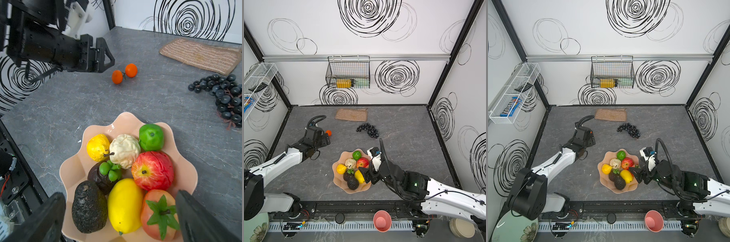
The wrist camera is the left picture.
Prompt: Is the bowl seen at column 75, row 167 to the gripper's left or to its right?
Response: left

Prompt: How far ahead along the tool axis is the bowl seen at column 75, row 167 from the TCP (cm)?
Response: 15.7 centimetres

